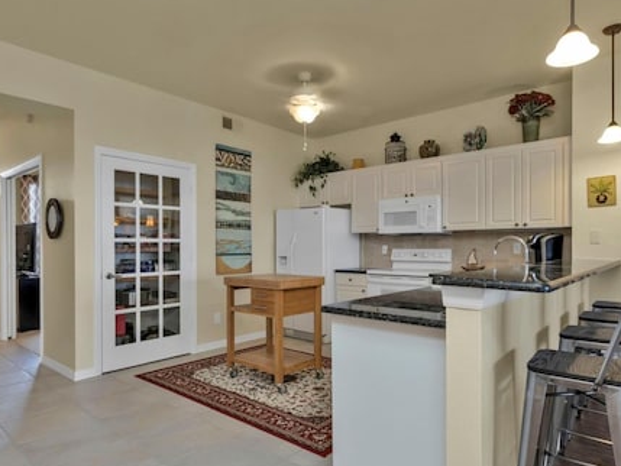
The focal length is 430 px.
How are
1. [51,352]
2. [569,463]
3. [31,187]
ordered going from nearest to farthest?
1. [569,463]
2. [51,352]
3. [31,187]

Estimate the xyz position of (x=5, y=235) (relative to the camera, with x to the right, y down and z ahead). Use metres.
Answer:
(-3.70, 0.04, 5.31)

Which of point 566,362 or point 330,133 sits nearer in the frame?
point 566,362

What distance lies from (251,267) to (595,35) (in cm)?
391

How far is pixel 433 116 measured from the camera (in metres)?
4.81

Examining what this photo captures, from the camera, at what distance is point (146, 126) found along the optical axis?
4.18m

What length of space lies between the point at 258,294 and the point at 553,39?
2.92 m

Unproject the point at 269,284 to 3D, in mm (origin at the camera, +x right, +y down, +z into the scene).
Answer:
(-308, 400, 3283)

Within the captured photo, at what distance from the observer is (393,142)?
4.95 meters

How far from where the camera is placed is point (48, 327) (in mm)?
4088

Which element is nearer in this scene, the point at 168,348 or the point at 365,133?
the point at 168,348

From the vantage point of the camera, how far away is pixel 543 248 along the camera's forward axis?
3.05 meters

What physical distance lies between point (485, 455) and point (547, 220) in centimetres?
286

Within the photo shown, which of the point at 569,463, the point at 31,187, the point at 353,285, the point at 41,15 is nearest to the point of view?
the point at 569,463

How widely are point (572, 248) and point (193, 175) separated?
144 inches

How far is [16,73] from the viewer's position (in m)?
3.36

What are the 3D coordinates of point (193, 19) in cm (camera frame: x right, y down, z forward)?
(-78, -142, 293)

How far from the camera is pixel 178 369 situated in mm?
3868

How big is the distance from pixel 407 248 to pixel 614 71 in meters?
2.54

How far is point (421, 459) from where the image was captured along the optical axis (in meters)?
1.61

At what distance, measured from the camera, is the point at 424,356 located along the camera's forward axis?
160 cm

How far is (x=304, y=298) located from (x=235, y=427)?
1182 mm

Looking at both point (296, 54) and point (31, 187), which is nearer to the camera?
point (296, 54)
